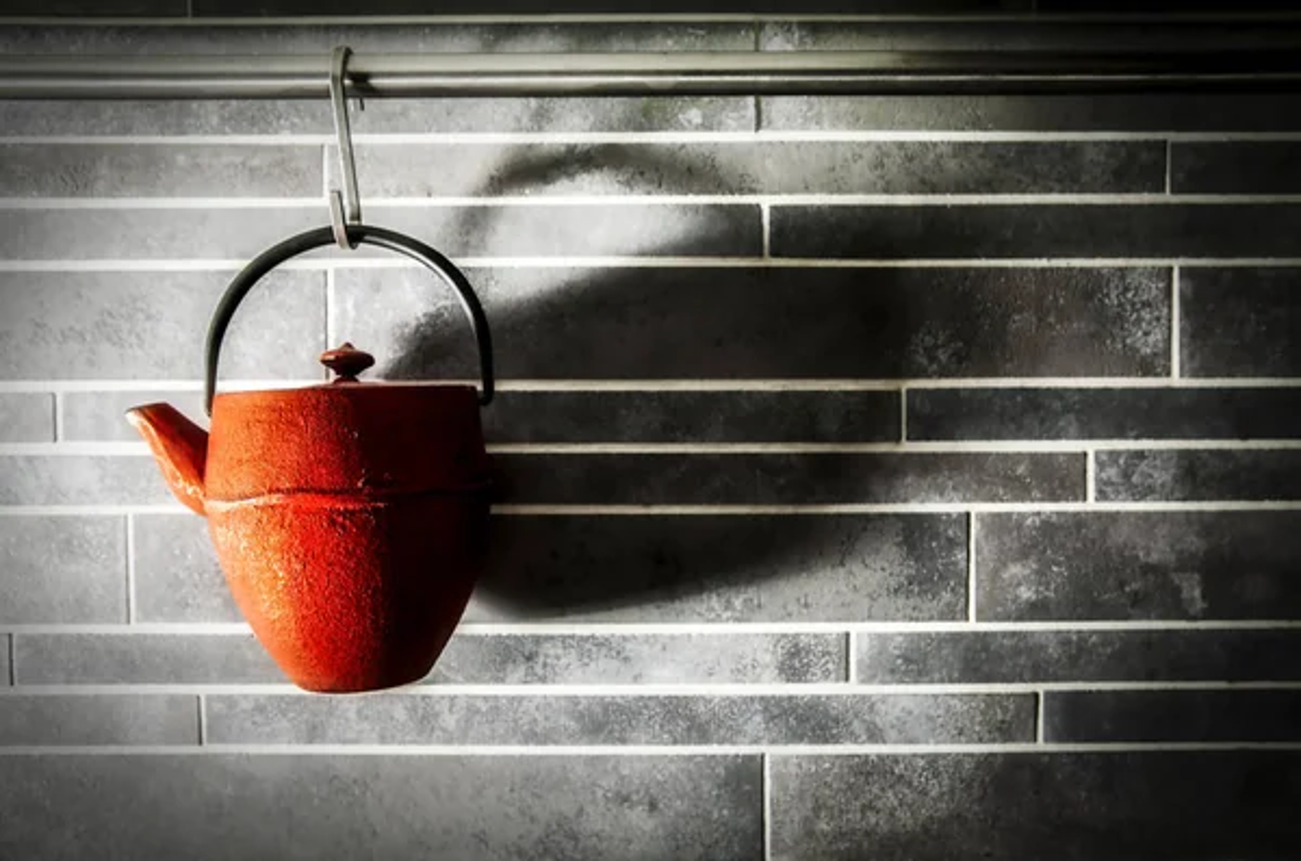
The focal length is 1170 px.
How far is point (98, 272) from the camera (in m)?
0.621
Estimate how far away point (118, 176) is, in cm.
62.0
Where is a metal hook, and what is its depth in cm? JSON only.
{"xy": [345, 155], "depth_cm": 51.4}
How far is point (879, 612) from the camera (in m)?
0.627
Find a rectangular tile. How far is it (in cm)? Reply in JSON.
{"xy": [762, 326], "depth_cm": 62.3}
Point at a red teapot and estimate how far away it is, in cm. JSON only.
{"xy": [341, 495], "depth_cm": 50.6}
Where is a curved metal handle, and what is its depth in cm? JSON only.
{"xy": [361, 239], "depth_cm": 53.6}
